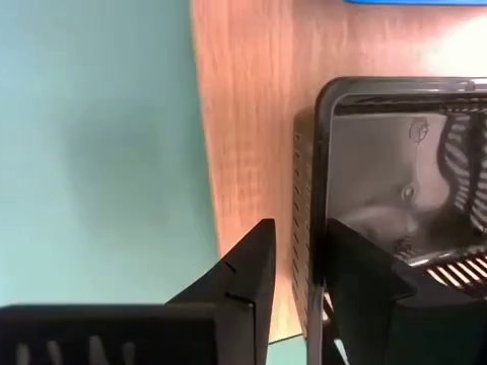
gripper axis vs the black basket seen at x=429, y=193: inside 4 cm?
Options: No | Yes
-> No
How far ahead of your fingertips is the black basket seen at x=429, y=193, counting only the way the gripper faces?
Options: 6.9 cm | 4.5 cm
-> 6.9 cm
